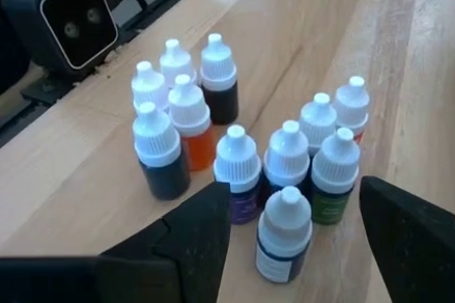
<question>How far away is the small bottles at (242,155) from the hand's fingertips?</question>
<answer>22 mm</answer>
